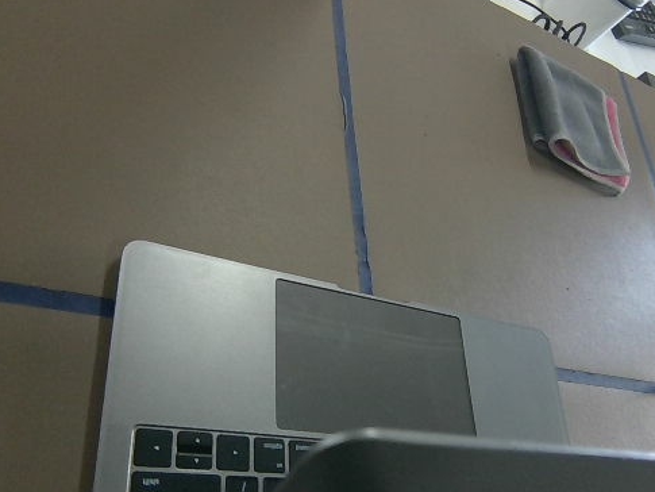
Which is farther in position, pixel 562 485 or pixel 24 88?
pixel 24 88

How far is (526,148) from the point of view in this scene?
1.872 ft

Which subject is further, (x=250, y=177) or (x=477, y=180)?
(x=477, y=180)

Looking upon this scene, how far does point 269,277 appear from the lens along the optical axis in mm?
353

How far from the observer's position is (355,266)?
1.310 ft

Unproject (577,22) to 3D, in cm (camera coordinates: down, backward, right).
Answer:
(-31.5, -89.5, 35.2)

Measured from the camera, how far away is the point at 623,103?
2.383ft

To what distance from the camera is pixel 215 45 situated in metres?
0.424

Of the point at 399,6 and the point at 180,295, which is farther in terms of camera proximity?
the point at 399,6

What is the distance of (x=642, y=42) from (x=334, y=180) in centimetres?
90.2

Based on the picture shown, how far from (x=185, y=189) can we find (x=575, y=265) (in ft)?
1.117

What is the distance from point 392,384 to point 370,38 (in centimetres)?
29.4

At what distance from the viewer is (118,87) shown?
14.49 inches

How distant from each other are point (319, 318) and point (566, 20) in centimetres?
73.2

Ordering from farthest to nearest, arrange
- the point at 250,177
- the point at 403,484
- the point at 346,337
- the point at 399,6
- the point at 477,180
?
the point at 399,6, the point at 477,180, the point at 250,177, the point at 346,337, the point at 403,484

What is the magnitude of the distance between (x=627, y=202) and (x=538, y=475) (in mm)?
575

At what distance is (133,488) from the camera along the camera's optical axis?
266 mm

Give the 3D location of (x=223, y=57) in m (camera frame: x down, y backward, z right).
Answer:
(-0.124, -0.423, -0.068)

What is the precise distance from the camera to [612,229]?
58.8 cm

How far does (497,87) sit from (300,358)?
0.371 m

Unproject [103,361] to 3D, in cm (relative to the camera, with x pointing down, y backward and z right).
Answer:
(5.4, -29.2, -10.4)

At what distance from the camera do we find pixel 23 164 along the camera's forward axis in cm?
31.7

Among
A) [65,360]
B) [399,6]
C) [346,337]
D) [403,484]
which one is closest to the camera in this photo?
[403,484]
